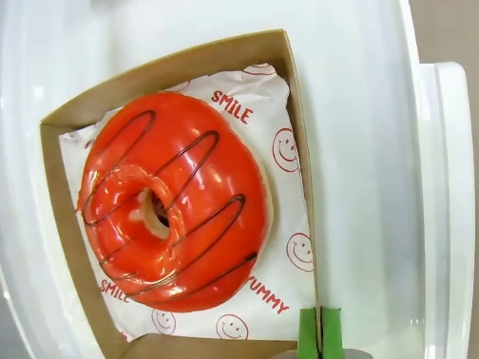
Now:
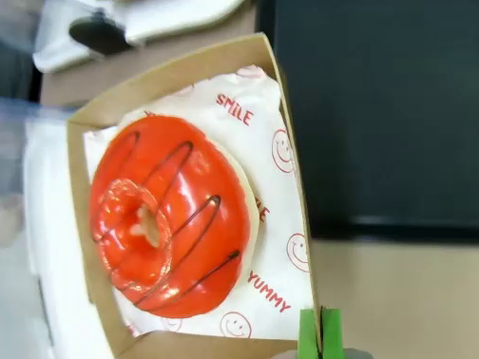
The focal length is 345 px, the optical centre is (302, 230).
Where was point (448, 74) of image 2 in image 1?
out of view
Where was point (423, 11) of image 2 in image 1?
out of view
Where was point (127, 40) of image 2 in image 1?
out of view
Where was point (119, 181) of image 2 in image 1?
moved
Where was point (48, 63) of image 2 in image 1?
out of view
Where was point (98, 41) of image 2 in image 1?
out of view
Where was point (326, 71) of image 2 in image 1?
out of view
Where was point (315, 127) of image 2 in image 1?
out of view
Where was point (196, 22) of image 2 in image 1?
out of view
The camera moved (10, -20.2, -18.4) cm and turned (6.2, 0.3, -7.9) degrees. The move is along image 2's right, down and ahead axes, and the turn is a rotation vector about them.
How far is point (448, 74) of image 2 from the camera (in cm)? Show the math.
Same point in image 1: out of view, so can't triangulate
Estimated depth ≈ 23.7 cm
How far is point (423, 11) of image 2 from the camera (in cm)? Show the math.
Same point in image 1: out of view, so can't triangulate
Estimated depth ≈ 23.2 cm
